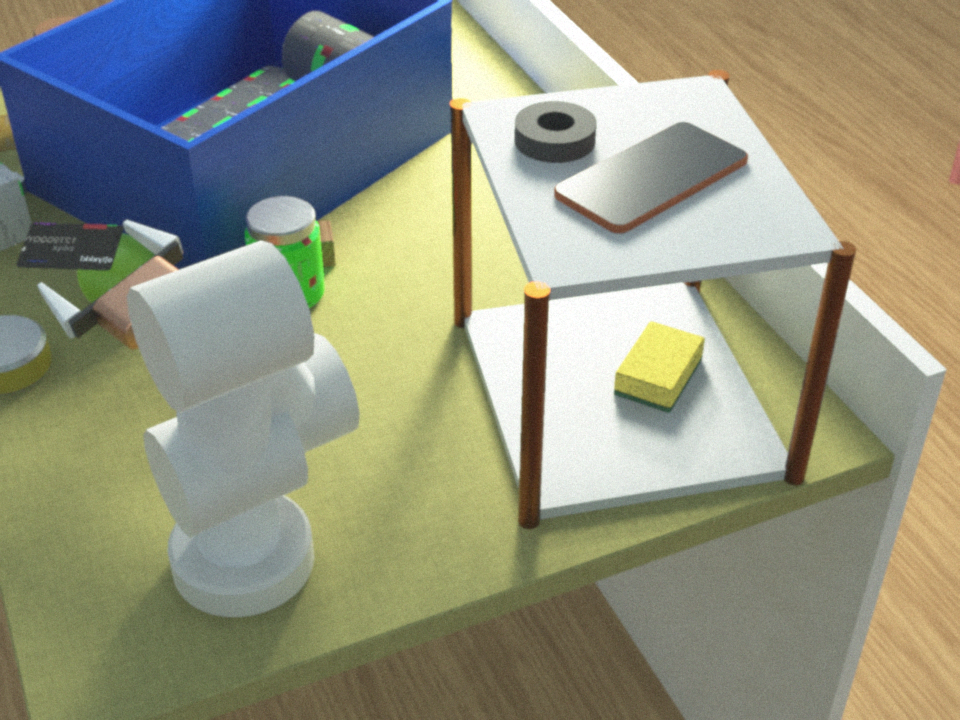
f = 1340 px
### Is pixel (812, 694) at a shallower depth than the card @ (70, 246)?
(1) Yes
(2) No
2

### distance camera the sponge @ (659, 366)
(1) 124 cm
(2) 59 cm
1

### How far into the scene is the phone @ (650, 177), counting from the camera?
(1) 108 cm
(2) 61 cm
1

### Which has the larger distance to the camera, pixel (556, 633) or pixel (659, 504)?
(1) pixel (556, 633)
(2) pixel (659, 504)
1

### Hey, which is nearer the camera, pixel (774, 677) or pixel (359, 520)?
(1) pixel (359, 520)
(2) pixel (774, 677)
1

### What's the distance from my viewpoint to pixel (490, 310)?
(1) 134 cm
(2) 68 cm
1

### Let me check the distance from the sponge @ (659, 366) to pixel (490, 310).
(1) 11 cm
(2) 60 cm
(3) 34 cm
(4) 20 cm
4

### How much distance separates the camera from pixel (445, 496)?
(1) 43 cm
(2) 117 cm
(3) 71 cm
2

